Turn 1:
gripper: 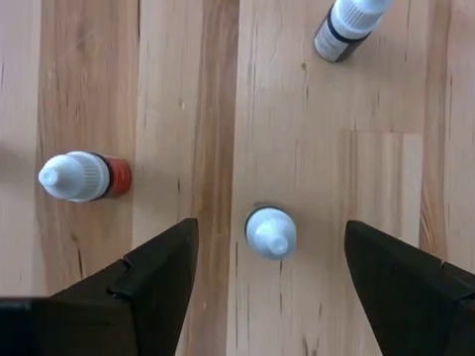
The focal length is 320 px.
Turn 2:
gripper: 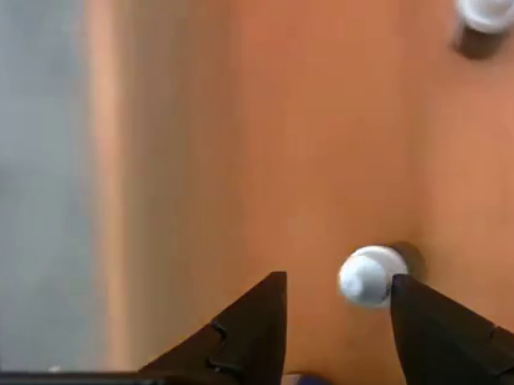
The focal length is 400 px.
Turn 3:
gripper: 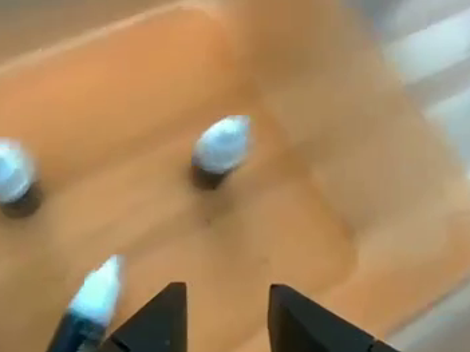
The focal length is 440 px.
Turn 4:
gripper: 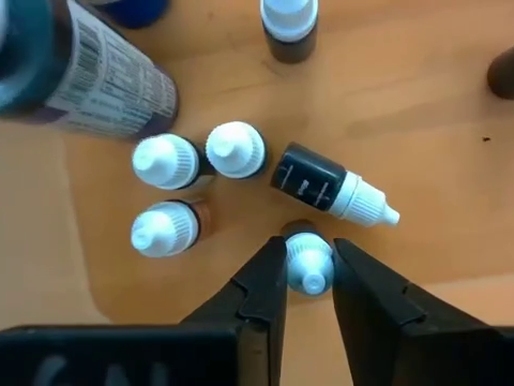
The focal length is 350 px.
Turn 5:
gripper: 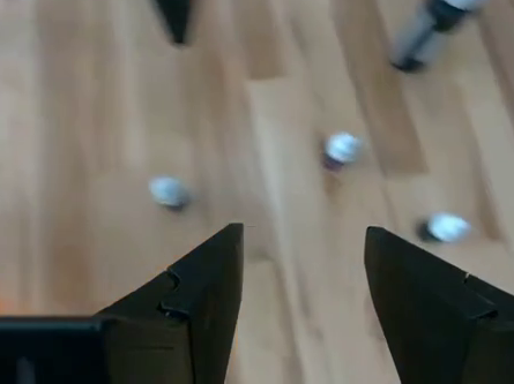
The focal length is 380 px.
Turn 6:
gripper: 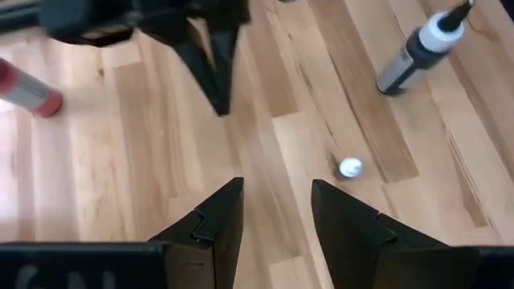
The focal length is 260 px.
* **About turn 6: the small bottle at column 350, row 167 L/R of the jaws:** right
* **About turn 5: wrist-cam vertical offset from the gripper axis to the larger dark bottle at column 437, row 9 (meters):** up by 0.08
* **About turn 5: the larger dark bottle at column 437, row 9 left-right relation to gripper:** right
